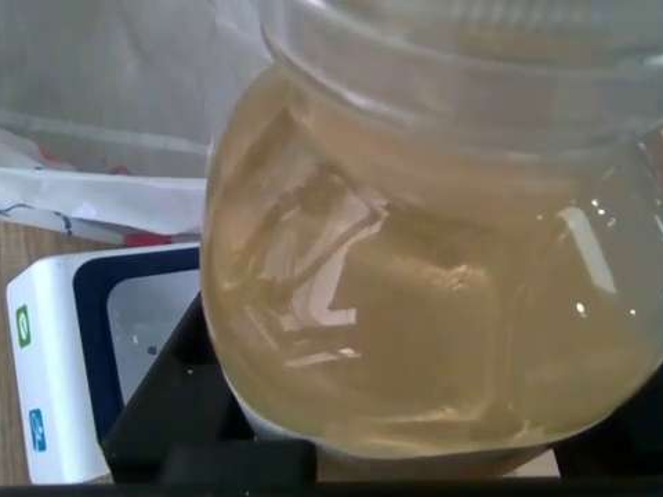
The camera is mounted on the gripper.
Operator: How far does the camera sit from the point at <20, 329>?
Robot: About 0.190 m
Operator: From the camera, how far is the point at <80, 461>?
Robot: About 0.164 m
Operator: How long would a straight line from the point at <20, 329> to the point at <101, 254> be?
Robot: About 0.046 m
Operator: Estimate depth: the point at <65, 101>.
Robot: About 0.254 m
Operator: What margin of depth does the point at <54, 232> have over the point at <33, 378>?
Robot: About 0.045 m
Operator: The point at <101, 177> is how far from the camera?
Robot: About 0.185 m
